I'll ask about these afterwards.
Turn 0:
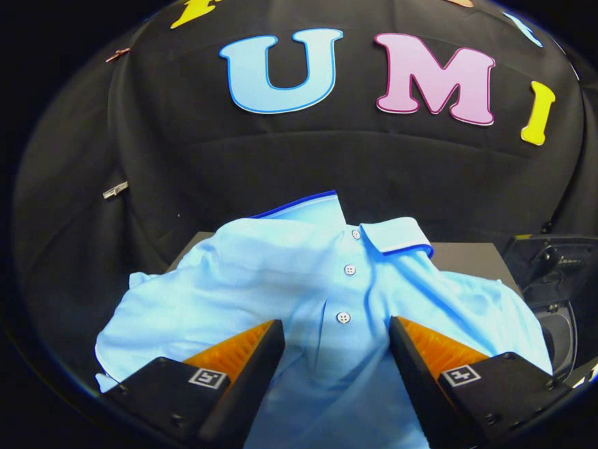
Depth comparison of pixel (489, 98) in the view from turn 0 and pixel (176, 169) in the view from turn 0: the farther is pixel (176, 169) in the view from turn 0.
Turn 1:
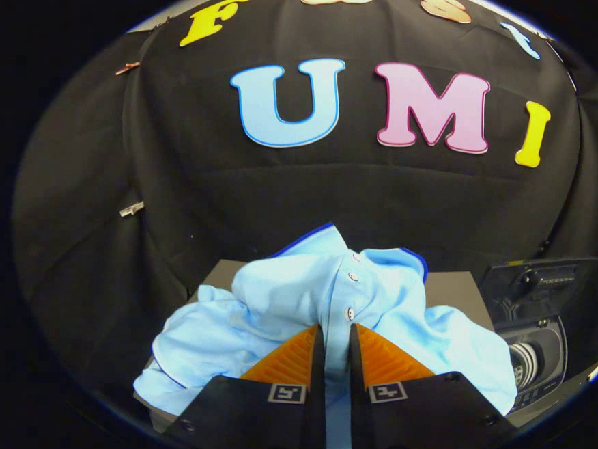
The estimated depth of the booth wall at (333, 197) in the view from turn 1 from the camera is 681 mm.
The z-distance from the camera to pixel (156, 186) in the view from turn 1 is 717 mm.
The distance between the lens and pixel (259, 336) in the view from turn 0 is 114 mm.
